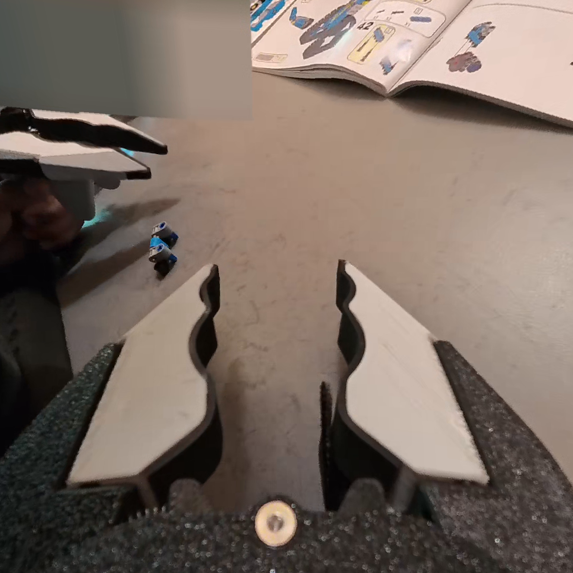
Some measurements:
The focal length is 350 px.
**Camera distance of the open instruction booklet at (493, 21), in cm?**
20.0

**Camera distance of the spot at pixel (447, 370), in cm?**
8.3

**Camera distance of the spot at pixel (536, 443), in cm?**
6.6

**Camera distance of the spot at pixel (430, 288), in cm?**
16.0

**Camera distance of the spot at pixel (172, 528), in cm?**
4.9

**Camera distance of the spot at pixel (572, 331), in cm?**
12.9

